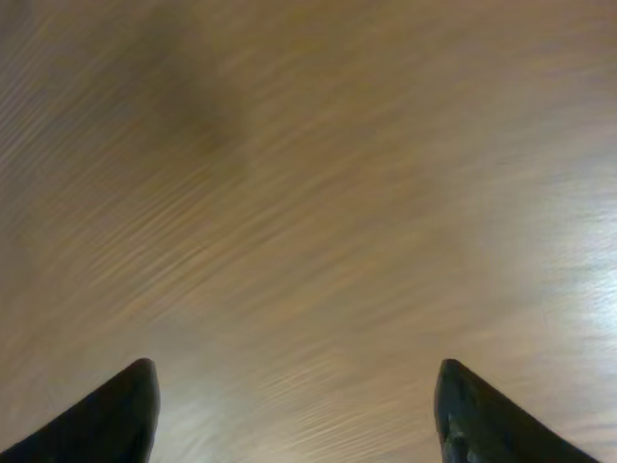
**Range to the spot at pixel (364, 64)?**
Depth: 16.2 cm.

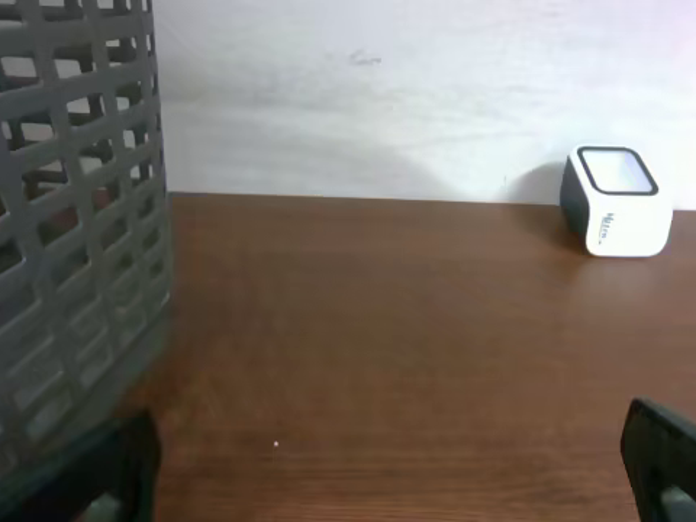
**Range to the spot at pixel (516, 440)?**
Depth: 28.8 cm.

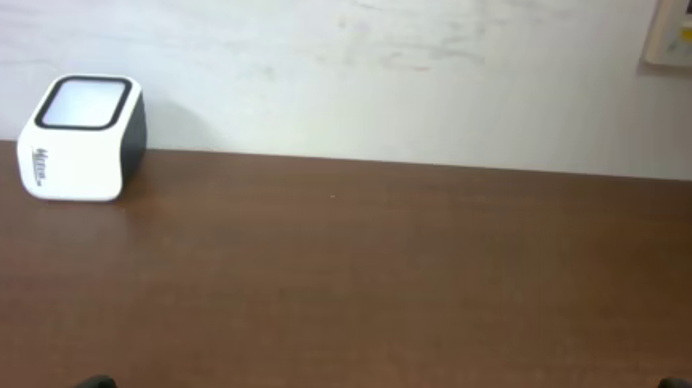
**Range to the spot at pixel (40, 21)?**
Depth: 57.2 cm.

